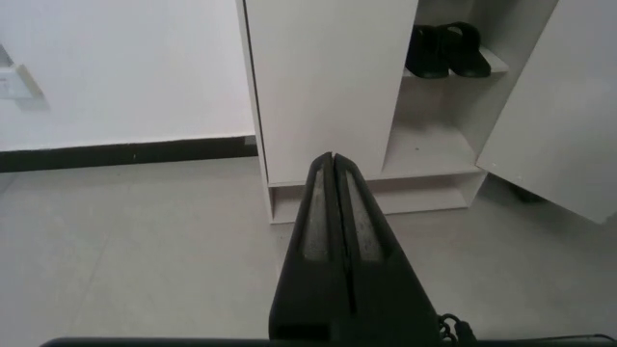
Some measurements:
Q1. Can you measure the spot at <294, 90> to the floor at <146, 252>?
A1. 526 millimeters

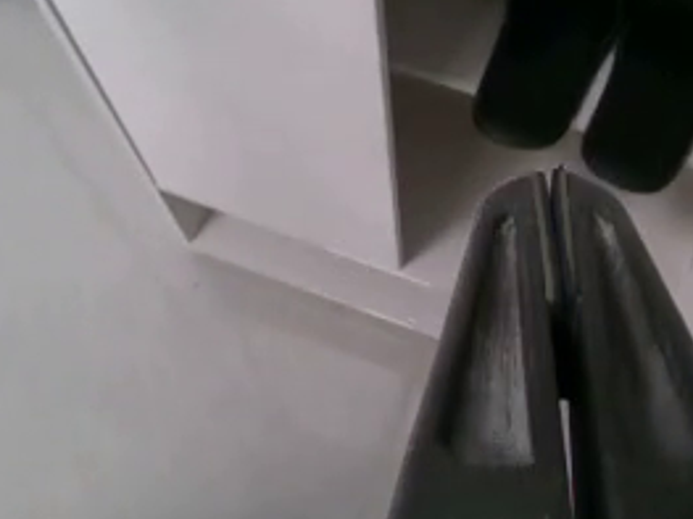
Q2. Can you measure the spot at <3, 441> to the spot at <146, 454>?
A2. 152 millimeters

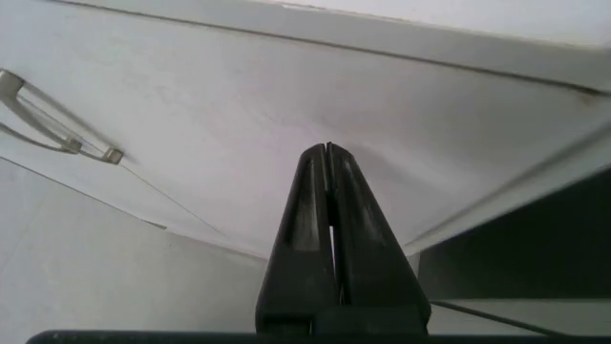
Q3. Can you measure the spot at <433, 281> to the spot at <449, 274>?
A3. 94 millimeters

